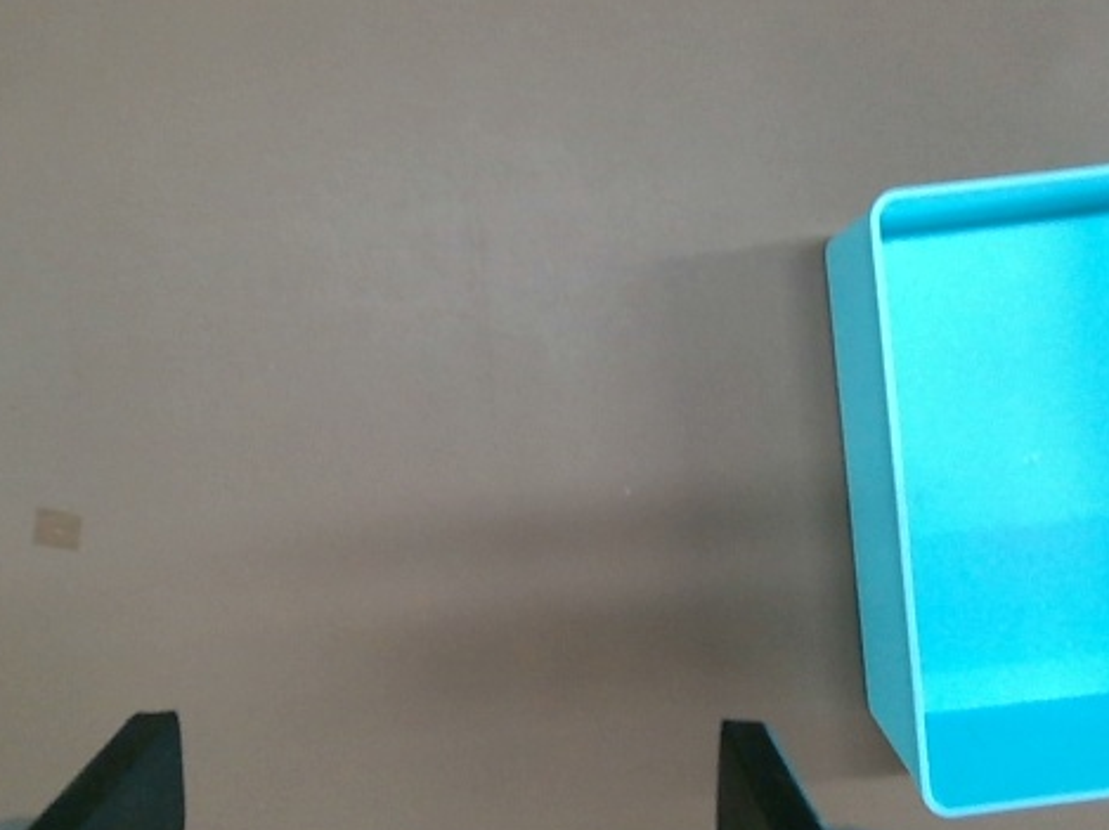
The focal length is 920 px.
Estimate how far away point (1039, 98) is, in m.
0.542
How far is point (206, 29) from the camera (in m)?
0.545
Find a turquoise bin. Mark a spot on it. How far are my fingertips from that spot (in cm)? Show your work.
Where the fingertips would meet: pixel (458, 743), depth ≈ 16.4 cm
Turquoise bin: pixel (1051, 336), depth ≈ 54.8 cm
Forward = object depth − fingertip depth = 54.8 − 16.4 = 38.4 cm
Right of the fingertips ≈ 33.2 cm
Down from the fingertips ≈ -10.4 cm
Distance = √(forward² + right² + down²) = √(38.4² + 33.2² + (-10.4)²) = 51.8 cm
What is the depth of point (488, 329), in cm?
55.4
